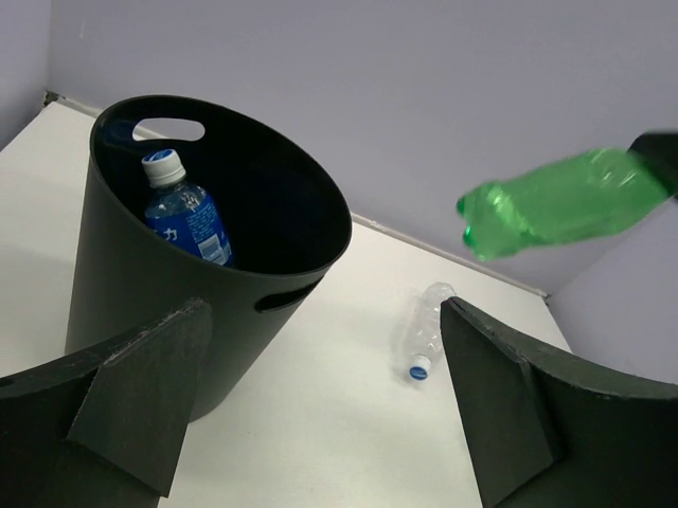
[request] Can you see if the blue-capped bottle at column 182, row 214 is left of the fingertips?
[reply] Yes.
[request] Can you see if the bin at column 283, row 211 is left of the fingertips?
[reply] Yes.
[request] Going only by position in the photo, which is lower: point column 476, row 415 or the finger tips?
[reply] Point column 476, row 415 is lower in the photo.
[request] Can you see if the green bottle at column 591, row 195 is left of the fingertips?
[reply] No.
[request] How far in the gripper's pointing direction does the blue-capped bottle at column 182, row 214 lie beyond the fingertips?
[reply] That'd be 17.7 centimeters.
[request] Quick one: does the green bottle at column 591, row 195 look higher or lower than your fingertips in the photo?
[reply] The green bottle at column 591, row 195 is higher in the photo.
